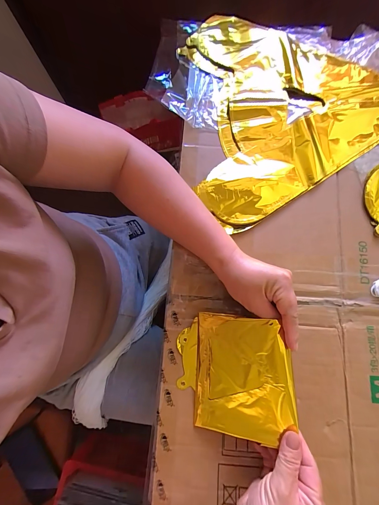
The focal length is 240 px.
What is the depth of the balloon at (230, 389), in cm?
30.6
